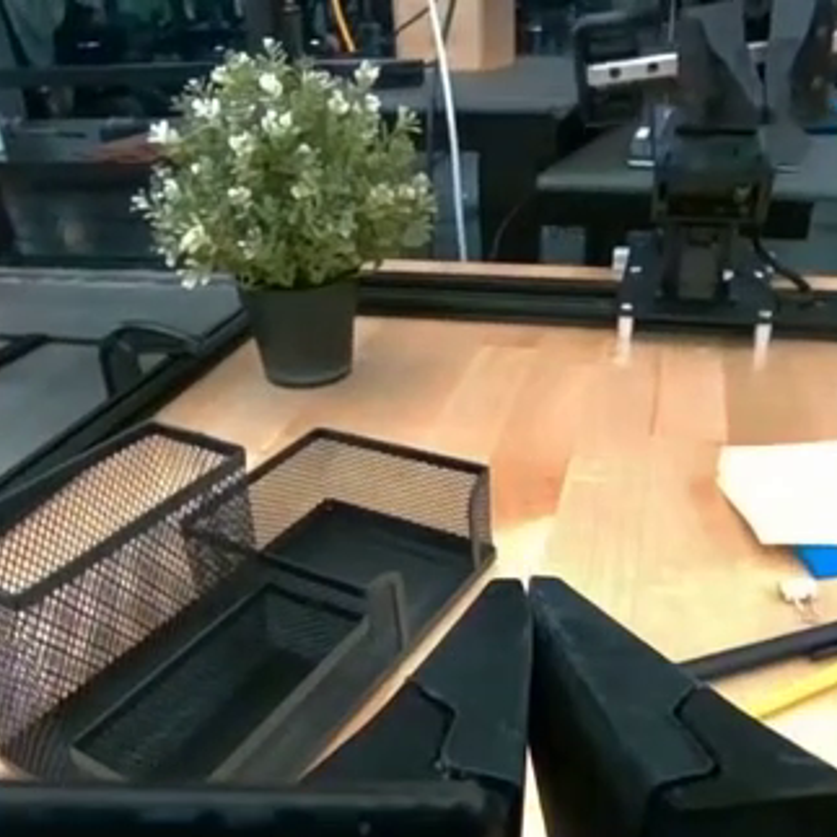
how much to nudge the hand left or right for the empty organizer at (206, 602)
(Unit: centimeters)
10.9 cm left

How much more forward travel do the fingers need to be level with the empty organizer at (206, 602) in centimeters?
20.6 cm

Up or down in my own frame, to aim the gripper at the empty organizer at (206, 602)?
down

